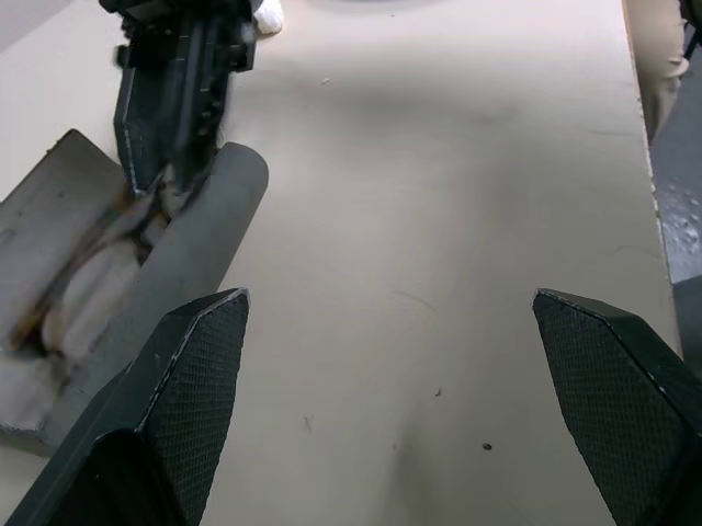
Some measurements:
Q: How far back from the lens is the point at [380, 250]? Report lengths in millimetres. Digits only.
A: 197
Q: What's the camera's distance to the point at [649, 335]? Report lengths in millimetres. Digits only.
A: 70
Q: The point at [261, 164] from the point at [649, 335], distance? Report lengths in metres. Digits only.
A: 0.195
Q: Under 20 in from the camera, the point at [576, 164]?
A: Yes
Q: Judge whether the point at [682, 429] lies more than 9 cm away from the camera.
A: No
